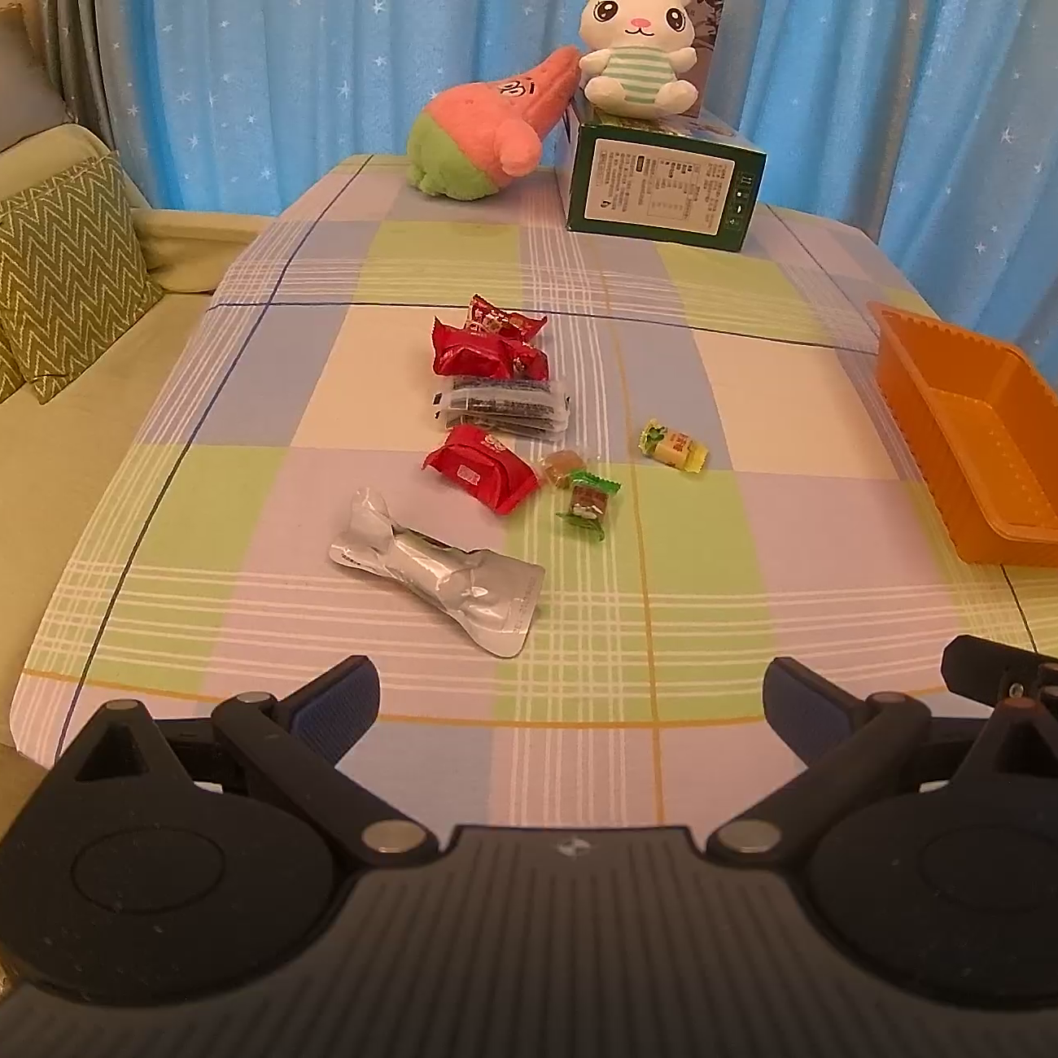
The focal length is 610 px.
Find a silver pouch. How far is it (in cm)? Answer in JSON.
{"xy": [487, 592], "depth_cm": 29.8}
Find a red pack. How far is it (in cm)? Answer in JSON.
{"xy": [473, 456], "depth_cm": 34.8}
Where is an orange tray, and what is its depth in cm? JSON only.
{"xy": [1020, 487], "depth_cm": 45.4}
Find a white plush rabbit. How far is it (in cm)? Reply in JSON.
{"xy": [640, 41], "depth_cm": 49.3}
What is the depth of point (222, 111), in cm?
91.1
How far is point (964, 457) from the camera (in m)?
0.357
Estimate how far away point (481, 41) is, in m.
0.777
